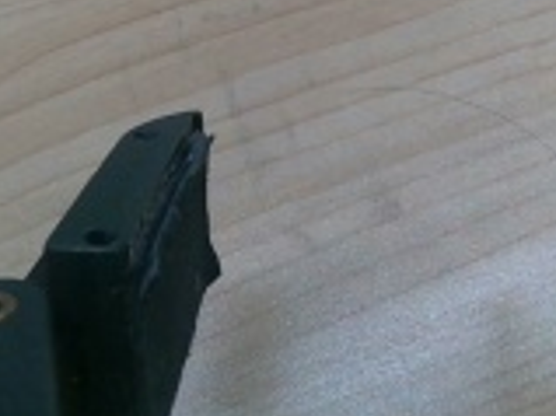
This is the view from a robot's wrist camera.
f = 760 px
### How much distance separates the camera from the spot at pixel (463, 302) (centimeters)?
approximately 13.1 cm

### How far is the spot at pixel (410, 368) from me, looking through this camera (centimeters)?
approximately 12.7 cm

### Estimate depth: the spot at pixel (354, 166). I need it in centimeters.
approximately 14.4 cm

